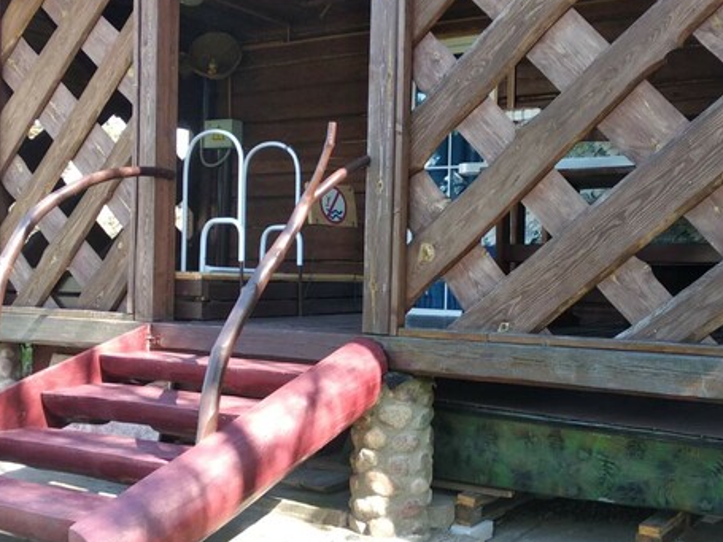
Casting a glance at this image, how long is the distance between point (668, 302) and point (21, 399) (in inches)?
112

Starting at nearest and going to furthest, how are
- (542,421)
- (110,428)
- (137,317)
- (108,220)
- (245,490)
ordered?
(245,490), (542,421), (137,317), (110,428), (108,220)

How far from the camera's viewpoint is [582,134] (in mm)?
3406

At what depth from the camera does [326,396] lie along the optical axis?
3.40m

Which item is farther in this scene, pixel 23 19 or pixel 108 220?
pixel 108 220

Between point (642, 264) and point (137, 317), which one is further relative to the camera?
point (137, 317)

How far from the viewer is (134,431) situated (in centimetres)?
544

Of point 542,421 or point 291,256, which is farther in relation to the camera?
point 291,256

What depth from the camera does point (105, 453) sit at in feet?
11.3

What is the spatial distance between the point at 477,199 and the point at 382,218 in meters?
0.46

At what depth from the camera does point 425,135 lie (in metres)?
3.86

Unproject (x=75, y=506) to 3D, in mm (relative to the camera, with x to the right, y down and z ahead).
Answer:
(-1004, 830, 3119)

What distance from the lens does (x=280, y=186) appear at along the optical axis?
7.20 metres

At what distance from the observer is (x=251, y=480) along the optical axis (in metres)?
3.05

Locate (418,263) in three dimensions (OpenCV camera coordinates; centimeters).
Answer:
(26, -4, 384)

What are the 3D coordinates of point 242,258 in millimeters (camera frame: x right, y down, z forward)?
(-641, -68, 4751)

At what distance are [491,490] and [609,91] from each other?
1.93 m

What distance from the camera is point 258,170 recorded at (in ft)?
24.0

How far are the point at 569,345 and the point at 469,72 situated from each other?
49.0 inches

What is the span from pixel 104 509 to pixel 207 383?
2.16ft

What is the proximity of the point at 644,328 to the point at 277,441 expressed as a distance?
145cm

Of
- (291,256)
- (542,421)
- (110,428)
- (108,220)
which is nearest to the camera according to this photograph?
(542,421)

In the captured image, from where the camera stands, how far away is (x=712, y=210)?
3.12 m
